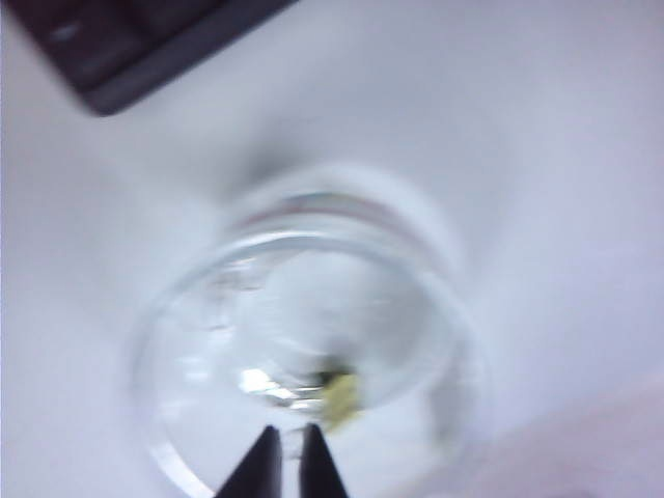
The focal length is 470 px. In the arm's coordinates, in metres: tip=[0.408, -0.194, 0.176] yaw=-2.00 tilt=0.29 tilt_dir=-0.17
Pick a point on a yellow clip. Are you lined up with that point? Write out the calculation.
Yellow clip: at (341, 398)
Spot straight below the gripper: (335, 294)
Offset right in the picture: about 0.003 m
Offset up in the picture: about -0.047 m
Picture right, in the arm's axes = (cos(yaw), sin(yaw)) = (cos(-2.00), sin(-2.00)) = (-0.416, -0.909)
Picture up, in the arm's axes = (-sin(yaw), cos(yaw)) = (0.909, -0.416)
Move = offset right * picture right + offset up * picture up = 0.003 * (-0.416, -0.909) + (-0.047) * (0.909, -0.416) = (-0.044, 0.017) m
Target = tip + move = (0.408, -0.194) + (-0.044, 0.017) = (0.364, -0.177) m
Length of the move = sqrt((-0.044)^2 + 0.017^2) = 0.047 m
Lined up (within 0.02 m)? 0.047 >= 0.02, so no
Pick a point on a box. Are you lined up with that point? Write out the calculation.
Box: at (198, 343)
Spot straight below the gripper: (335, 294)
Offset right in the picture: about -0.057 m
Offset up in the picture: about -0.024 m
Picture right, in the arm's axes = (cos(yaw), sin(yaw)) = (cos(-2.00), sin(-2.00)) = (-0.416, -0.909)
Picture up, in the arm's axes = (-sin(yaw), cos(yaw)) = (0.909, -0.416)
Move = offset right * picture right + offset up * picture up = -0.057 * (-0.416, -0.909) + (-0.024) * (0.909, -0.416) = (0.002, 0.062) m
Target = tip + move = (0.408, -0.194) + (0.002, 0.062) = (0.410, -0.132) m
Length of the move = sqrt(0.002^2 + 0.062^2) = 0.062 m
Lined up (within 0.02 m)? 0.062 >= 0.02, so no
